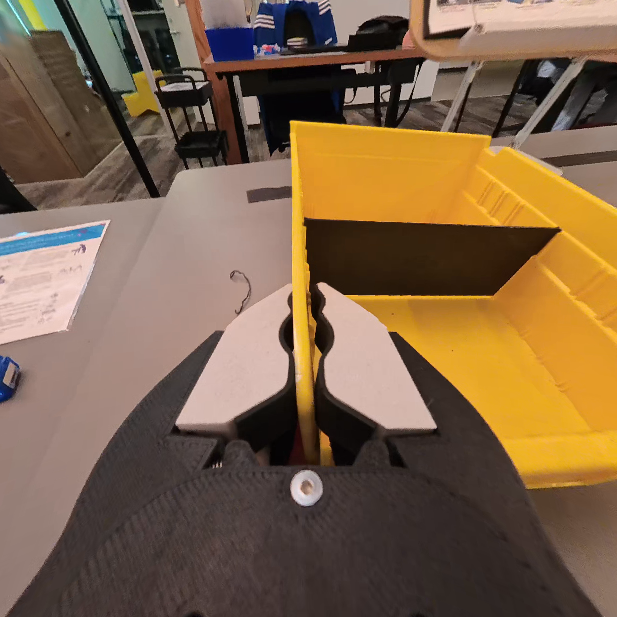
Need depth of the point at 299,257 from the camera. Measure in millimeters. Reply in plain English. The point at 299,257 sits 129 mm from the camera.
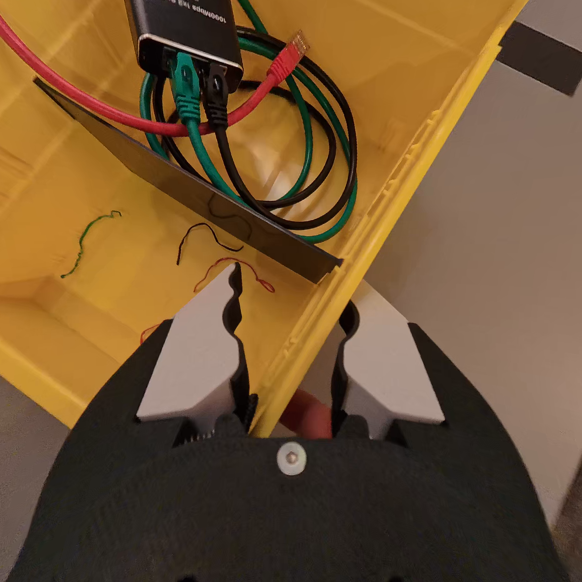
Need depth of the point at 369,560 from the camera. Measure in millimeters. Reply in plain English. The point at 369,560 sits 38 mm from the camera.
